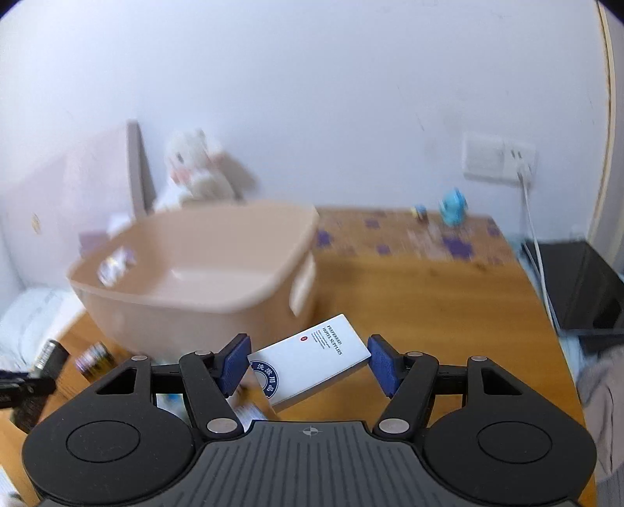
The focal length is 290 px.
the surface at (87, 242) distance from lens = 79.6 cm
the surface at (346, 362) depth estimate = 12.9 cm
nearer item, the surface at (515, 112) vs the surface at (90, 283) = the surface at (90, 283)
the surface at (215, 217) distance from lens = 40.0 cm
farthest of the surface at (276, 245) and the surface at (533, 378) = the surface at (276, 245)
